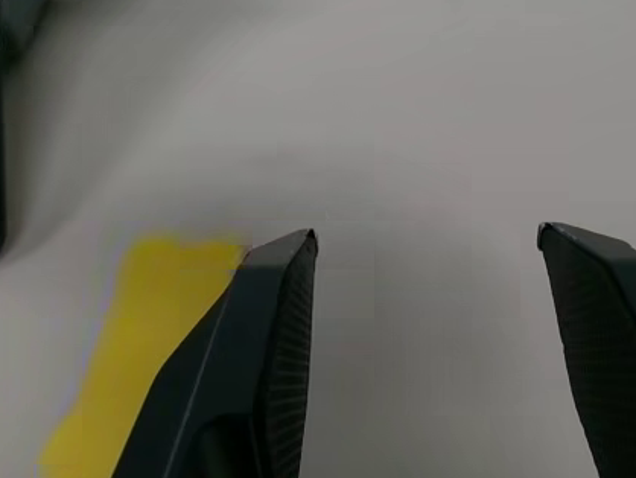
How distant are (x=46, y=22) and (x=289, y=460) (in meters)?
0.203

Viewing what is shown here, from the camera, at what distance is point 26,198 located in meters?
0.199

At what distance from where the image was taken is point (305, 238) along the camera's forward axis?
0.091 metres

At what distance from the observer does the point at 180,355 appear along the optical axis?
68 mm

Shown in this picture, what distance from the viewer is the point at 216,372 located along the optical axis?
0.066 m

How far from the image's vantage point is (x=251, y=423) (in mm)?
63

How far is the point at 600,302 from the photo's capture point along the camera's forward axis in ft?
0.242

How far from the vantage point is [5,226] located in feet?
0.632

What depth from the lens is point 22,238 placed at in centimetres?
19.6

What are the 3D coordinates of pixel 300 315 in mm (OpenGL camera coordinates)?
(-2, -10, -83)

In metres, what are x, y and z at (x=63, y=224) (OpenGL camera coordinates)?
(-0.080, 0.005, -0.195)

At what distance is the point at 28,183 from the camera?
0.658 feet

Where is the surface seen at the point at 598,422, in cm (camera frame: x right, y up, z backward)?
(3.7, -2.4, -7.7)
